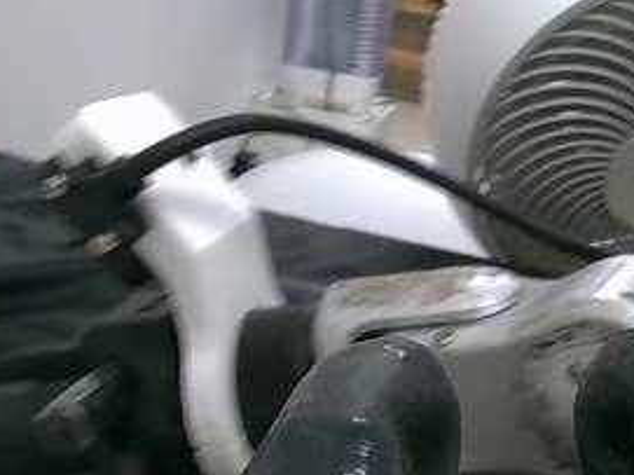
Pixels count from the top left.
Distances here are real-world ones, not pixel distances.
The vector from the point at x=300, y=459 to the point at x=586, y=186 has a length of 53 cm.
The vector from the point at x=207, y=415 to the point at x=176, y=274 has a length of 4 cm.
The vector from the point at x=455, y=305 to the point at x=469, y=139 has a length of 36 cm.
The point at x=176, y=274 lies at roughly 24 cm from the camera.
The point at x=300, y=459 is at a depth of 7 cm.
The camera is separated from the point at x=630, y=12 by 51 cm.
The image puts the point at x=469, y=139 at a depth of 57 cm.
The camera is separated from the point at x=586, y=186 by 57 cm.
